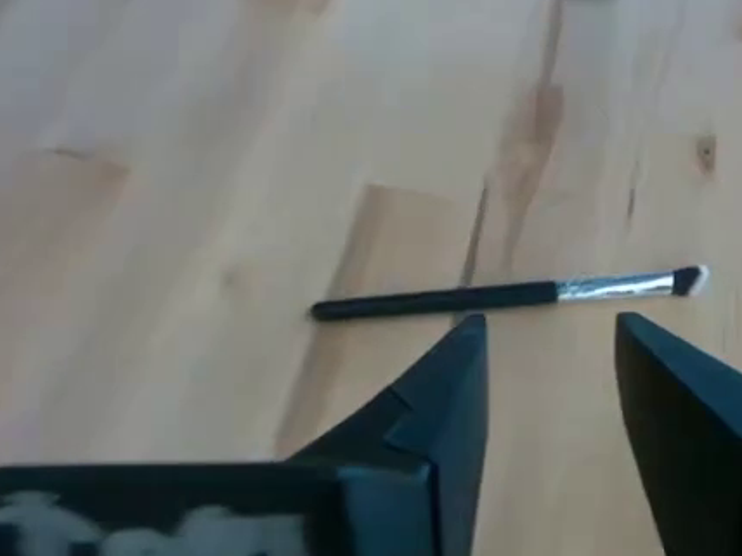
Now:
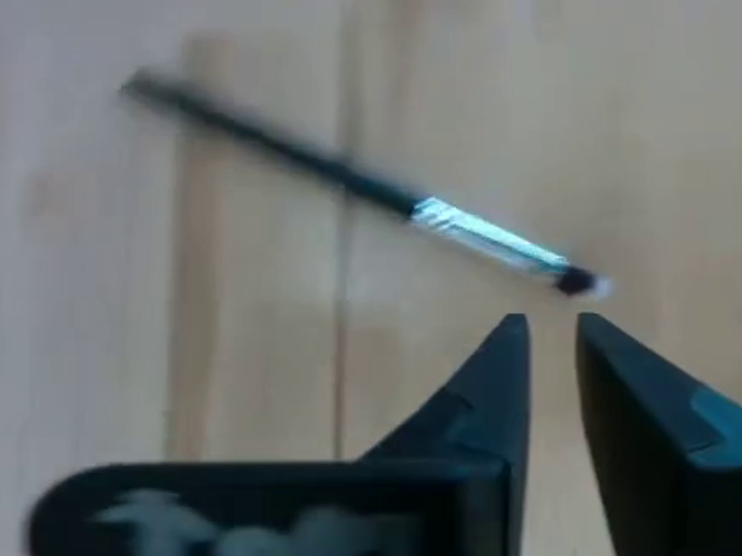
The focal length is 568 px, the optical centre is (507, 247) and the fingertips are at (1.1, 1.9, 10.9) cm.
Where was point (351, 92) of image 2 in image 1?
[471, 253]
